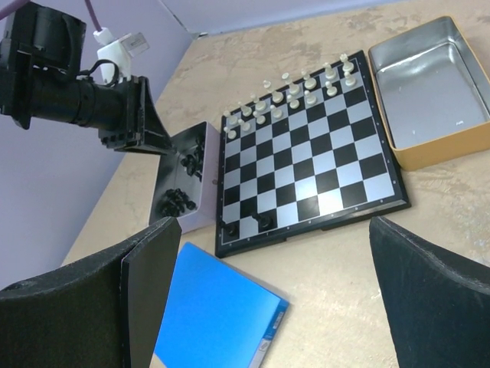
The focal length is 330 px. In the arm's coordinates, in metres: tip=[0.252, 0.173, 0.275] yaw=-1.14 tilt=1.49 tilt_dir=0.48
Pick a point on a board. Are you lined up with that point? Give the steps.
Board: at (310, 174)
Spot straight below the gripper: (406, 326)
Gap right in the image ≈ -0.083 m
Gap up in the image ≈ 0.207 m
Image right, in the arm's axes = (cos(yaw), sin(yaw)) = (cos(-1.14), sin(-1.14)) = (0.418, -0.909)
Image up, in the arm's axes = (-sin(yaw), cos(yaw)) = (0.909, 0.418)
Move = gap right * image right + gap up * image up = -0.083 * (0.418, -0.909) + 0.207 * (0.909, 0.418) = (0.153, 0.162) m
New position = tip + move = (0.252, 0.173) + (0.153, 0.162) = (0.405, 0.335) m
Length of the move = sqrt(0.153^2 + 0.162^2) = 0.223 m
Lined up (within 0.02 m)? 0.223 >= 0.02, so no
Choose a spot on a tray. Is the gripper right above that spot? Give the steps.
Tray: at (439, 103)
Spot straight below the gripper: (406, 326)
Gap right in the image ≈ 0.099 m
Gap up in the image ≈ 0.261 m
Image right, in the arm's axes = (cos(yaw), sin(yaw)) = (cos(-1.14), sin(-1.14)) = (0.418, -0.909)
Image up, in the arm's axes = (-sin(yaw), cos(yaw)) = (0.909, 0.418)
Move = gap right * image right + gap up * image up = 0.099 * (0.418, -0.909) + 0.261 * (0.909, 0.418) = (0.279, 0.019) m
New position = tip + move = (0.252, 0.173) + (0.279, 0.019) = (0.531, 0.192) m
Length of the move = sqrt(0.279^2 + 0.019^2) = 0.280 m
Lined up (within 0.02 m)? 0.280 >= 0.02, so no
